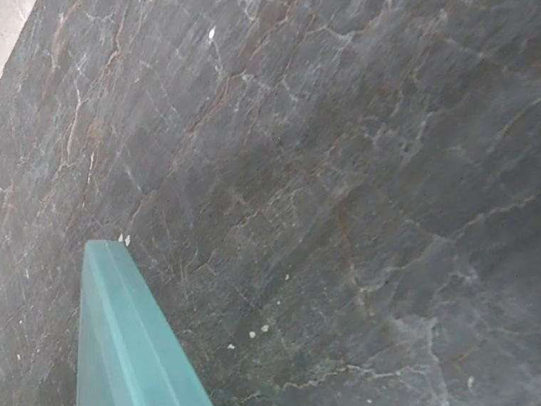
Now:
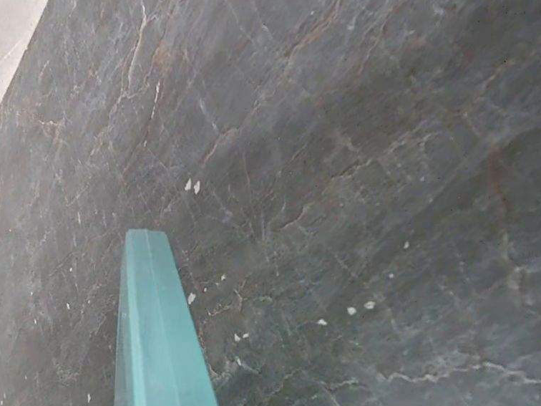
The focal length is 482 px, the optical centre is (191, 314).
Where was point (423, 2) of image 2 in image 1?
[283, 92]
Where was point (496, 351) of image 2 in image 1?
[354, 355]
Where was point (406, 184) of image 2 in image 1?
[283, 229]
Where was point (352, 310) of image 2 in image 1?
[252, 334]
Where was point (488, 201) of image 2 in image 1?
[339, 239]
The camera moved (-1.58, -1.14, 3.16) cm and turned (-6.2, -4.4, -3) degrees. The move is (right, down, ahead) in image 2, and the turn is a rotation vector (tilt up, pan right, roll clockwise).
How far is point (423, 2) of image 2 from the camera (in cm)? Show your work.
In image 1: (283, 92)
Lens distortion: small, but non-square pixels can throw off triangulation
Estimated depth: about 15.2 cm
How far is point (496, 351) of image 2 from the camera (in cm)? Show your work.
In image 1: (354, 355)
Lens distortion: small
With the camera's turn undone = (354, 355) rotated by (6.2, 4.4, 3) degrees = (395, 313)
Disparity in x = 395 - 496 = -101 px
Pixels from centre = 395 - 191 = 204 px
Depth = (focal length * move right - pixels from centre * move ahead) / disparity = (482 * (-1.58) - 204 * 3.16) / (-101) = (-761.56 - 644.64) / (-101) = -1406.2 / (-101) = 13.9 cm
